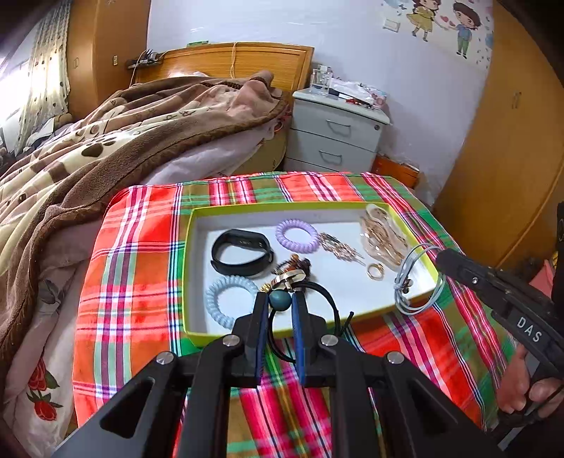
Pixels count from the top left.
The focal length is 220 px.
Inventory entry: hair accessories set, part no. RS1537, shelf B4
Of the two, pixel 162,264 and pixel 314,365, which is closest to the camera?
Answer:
It looks like pixel 314,365 is nearer.
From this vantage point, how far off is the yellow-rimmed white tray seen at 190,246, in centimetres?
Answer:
20.7 centimeters.
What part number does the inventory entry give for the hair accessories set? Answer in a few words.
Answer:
RS1537
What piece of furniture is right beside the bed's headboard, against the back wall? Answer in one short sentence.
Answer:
It is a grey bedside cabinet with drawers.
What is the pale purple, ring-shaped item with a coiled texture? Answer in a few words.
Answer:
A spiral hair tie
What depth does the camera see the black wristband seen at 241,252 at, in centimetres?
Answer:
It's roughly 24.0 centimeters from the lens.
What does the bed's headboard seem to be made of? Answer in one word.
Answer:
Wood
